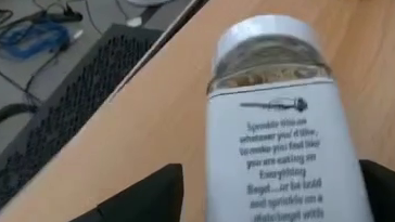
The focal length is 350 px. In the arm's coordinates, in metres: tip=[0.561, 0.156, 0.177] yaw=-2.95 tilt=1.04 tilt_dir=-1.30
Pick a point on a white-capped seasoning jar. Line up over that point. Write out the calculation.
White-capped seasoning jar: at (283, 174)
Going straight down, the gripper lands at: (273, 179)
Error right in the picture ≈ 0.004 m
Error up in the picture ≈ -0.008 m
Picture right, in the arm's axes = (cos(yaw), sin(yaw)) = (cos(-2.95), sin(-2.95)) = (-0.982, -0.190)
Picture up, in the arm's axes = (-sin(yaw), cos(yaw)) = (0.190, -0.982)
Move = error right * picture right + error up * picture up = 0.004 * (-0.982, -0.190) + (-0.008) * (0.190, -0.982) = (-0.005, 0.007) m
Target = tip + move = (0.561, 0.156) + (-0.005, 0.007) = (0.556, 0.163) m
Length of the move = sqrt((-0.005)^2 + 0.007^2) = 0.009 m
Already lined up (within 0.02 m)? 0.009 < 0.02, so yes
